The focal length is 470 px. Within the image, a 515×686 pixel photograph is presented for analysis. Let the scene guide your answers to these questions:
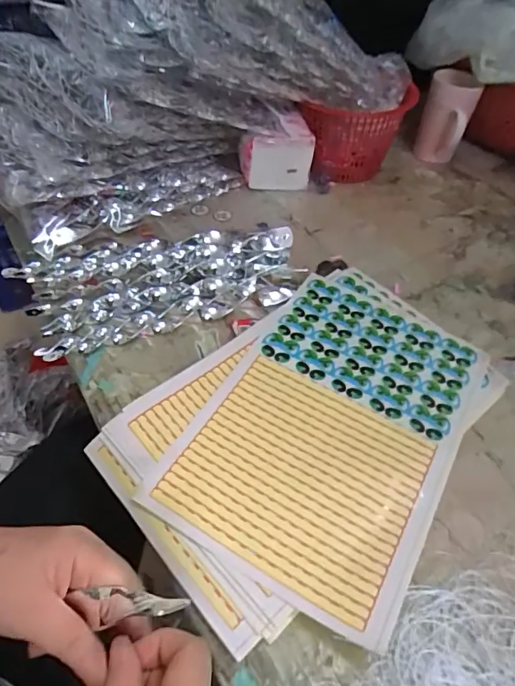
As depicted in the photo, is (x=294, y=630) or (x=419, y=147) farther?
(x=419, y=147)

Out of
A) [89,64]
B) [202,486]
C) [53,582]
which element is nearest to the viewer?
[53,582]

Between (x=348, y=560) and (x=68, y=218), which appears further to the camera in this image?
(x=68, y=218)

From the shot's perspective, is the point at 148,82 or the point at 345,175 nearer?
the point at 148,82

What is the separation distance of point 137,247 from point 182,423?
25.9 cm

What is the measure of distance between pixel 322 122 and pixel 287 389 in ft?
1.483

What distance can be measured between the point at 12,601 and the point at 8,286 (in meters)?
1.300

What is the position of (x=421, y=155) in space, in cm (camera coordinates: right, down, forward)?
(29.8, -34.1, 85.8)

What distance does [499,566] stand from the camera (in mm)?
380

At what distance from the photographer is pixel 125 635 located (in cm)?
25.6

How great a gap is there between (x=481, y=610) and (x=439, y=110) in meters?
0.735

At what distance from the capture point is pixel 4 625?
10.10 inches

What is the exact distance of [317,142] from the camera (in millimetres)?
743

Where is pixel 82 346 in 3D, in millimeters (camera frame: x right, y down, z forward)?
(-184, 4, 498)

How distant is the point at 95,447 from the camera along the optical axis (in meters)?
0.433

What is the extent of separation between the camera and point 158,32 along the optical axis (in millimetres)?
521

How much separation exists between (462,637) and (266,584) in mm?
146

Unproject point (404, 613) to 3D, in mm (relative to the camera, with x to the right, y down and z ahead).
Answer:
(109, 202, 353)

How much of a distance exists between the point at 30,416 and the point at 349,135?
2.339 ft

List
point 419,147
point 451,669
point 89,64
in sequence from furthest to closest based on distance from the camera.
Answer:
point 419,147
point 89,64
point 451,669

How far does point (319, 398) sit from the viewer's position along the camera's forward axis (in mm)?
461

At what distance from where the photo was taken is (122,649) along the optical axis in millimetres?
248

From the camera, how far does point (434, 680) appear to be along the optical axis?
323mm
